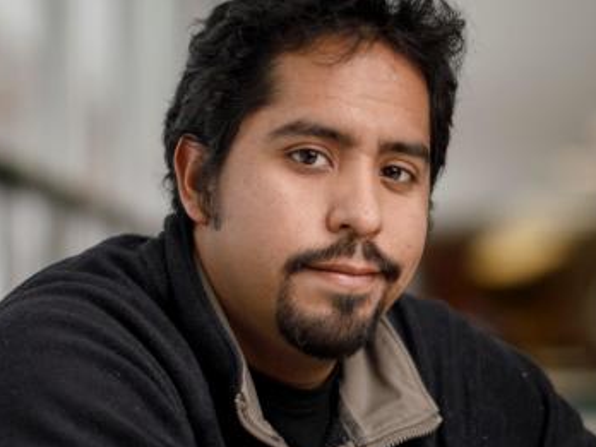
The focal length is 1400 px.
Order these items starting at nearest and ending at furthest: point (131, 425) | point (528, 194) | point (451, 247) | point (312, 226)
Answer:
point (131, 425) < point (312, 226) < point (528, 194) < point (451, 247)

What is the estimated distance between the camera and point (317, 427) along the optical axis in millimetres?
1682

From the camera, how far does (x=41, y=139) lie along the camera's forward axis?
558 cm

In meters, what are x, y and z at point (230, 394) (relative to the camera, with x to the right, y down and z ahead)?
(-0.07, 0.19, 1.55)

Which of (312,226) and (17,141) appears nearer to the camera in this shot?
(312,226)

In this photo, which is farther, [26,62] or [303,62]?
[26,62]

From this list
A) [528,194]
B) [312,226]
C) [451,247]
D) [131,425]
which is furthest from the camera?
[451,247]

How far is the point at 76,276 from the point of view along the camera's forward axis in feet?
4.96

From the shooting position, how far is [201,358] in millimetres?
1568

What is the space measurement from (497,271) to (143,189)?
76.3ft

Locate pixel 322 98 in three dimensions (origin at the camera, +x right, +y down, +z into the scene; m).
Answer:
(0.03, -0.14, 1.62)

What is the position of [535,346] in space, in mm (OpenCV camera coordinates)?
(5154, 2680, 30319)

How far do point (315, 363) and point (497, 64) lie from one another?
415 inches

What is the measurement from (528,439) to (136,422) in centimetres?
68

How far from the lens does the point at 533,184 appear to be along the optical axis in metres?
20.8

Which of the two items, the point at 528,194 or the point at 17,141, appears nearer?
the point at 17,141

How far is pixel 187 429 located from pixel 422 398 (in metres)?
0.39

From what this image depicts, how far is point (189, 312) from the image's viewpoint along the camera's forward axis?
5.19 feet

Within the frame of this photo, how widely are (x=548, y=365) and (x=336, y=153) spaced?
77.6 ft

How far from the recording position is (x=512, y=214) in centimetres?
2612

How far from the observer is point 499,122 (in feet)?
48.9

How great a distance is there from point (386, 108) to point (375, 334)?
33 centimetres

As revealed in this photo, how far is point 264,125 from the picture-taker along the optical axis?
1640mm
